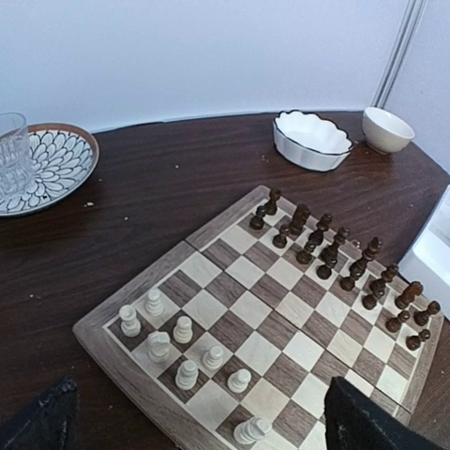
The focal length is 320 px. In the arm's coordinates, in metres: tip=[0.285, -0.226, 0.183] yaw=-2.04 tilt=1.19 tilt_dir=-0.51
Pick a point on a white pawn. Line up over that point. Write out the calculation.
White pawn: pixel (129, 325)
Where the gripper would land: (182, 443)
Error right in the picture: about -0.047 m
Error up in the picture: about 0.090 m
Picture right, in the arm's axes = (cos(yaw), sin(yaw)) = (cos(-2.04), sin(-2.04)) = (-0.452, -0.892)
Picture up, in the arm's axes = (-sin(yaw), cos(yaw)) = (0.892, -0.452)
Move = error right * picture right + error up * picture up = -0.047 * (-0.452, -0.892) + 0.090 * (0.892, -0.452) = (0.102, 0.001) m
Goal = tip + move = (0.285, -0.226) + (0.102, 0.001) = (0.387, -0.225) m
Length of the move = sqrt(0.102^2 + 0.001^2) = 0.102 m
Lined up already (within 0.02 m)? 0.102 >= 0.02, so no
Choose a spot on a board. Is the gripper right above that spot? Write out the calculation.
Board: pixel (286, 323)
Where the gripper would land: (182, 443)
Error right in the picture: about 0.091 m
Error up in the picture: about 0.104 m
Picture right, in the arm's axes = (cos(yaw), sin(yaw)) = (cos(-2.04), sin(-2.04)) = (-0.452, -0.892)
Picture up, in the arm's axes = (-sin(yaw), cos(yaw)) = (0.892, -0.452)
Move = error right * picture right + error up * picture up = 0.091 * (-0.452, -0.892) + 0.104 * (0.892, -0.452) = (0.052, -0.128) m
Goal = tip + move = (0.285, -0.226) + (0.052, -0.128) = (0.337, -0.354) m
Length of the move = sqrt(0.052^2 + (-0.128)^2) = 0.138 m
Lined up (within 0.02 m)? 0.138 >= 0.02, so no
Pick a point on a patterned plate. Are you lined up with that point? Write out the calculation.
Patterned plate: pixel (65, 152)
Where the gripper would land: (182, 443)
Error right in the picture: about -0.192 m
Error up in the picture: about 0.360 m
Picture right, in the arm's axes = (cos(yaw), sin(yaw)) = (cos(-2.04), sin(-2.04)) = (-0.452, -0.892)
Picture up, in the arm's axes = (-sin(yaw), cos(yaw)) = (0.892, -0.452)
Move = error right * picture right + error up * picture up = -0.192 * (-0.452, -0.892) + 0.360 * (0.892, -0.452) = (0.408, 0.009) m
Goal = tip + move = (0.285, -0.226) + (0.408, 0.009) = (0.693, -0.217) m
Length of the move = sqrt(0.408^2 + 0.009^2) = 0.408 m
Lined up (within 0.02 m)? 0.408 >= 0.02, so no
